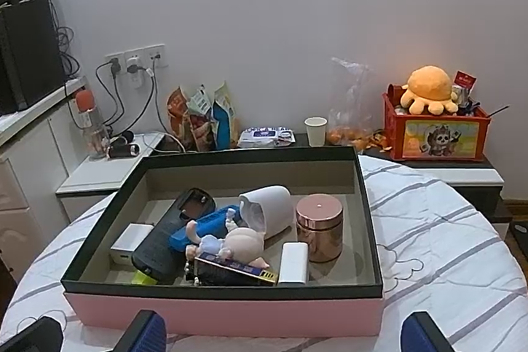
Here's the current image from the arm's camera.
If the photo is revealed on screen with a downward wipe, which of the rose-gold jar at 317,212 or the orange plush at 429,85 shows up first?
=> the orange plush
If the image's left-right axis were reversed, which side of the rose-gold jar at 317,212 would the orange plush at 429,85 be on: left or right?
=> left
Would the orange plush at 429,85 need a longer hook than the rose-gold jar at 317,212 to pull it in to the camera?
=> yes
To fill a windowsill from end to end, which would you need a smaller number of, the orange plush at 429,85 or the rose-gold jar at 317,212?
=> the orange plush
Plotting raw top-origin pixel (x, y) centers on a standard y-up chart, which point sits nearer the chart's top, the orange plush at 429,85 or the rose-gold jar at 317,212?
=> the rose-gold jar
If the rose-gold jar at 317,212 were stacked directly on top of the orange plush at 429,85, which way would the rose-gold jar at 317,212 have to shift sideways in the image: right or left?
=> right
